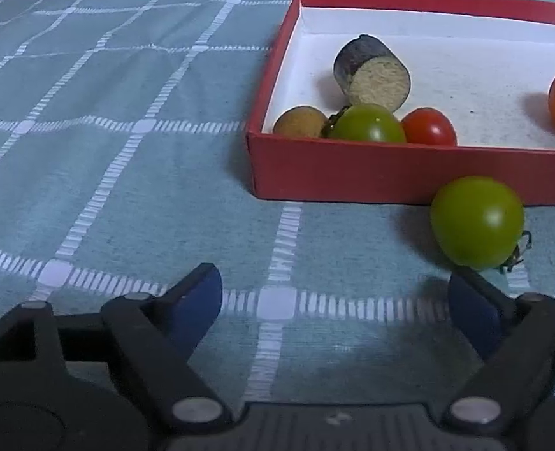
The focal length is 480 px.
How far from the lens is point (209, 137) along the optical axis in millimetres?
236

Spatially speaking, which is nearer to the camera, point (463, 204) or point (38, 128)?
point (463, 204)

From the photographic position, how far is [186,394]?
7.0 centimetres

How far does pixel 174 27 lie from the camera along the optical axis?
0.355 m

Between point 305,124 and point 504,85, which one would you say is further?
point 504,85

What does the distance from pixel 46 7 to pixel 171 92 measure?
297mm

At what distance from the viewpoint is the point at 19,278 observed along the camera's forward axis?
0.173 m

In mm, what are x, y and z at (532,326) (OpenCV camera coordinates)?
(49, 21, 83)

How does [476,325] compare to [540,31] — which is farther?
[540,31]

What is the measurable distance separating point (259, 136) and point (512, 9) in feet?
0.787

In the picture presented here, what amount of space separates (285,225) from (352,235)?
0.027m

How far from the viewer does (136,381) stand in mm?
77

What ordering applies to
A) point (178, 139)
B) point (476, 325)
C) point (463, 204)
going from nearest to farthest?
point (476, 325) < point (463, 204) < point (178, 139)

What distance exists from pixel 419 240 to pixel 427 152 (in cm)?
3.4

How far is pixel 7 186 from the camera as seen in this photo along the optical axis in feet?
0.718

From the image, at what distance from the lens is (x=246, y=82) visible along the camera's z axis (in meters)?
0.277

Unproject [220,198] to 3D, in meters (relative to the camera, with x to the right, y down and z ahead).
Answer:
(-0.025, -0.011, 0.203)

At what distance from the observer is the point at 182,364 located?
79mm

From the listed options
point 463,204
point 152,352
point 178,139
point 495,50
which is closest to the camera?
point 152,352

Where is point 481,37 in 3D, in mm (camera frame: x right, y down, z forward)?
(146, -134, 301)

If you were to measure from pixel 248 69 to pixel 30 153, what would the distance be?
0.144 metres

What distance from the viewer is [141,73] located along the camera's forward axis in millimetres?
295

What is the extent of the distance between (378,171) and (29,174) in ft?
0.576
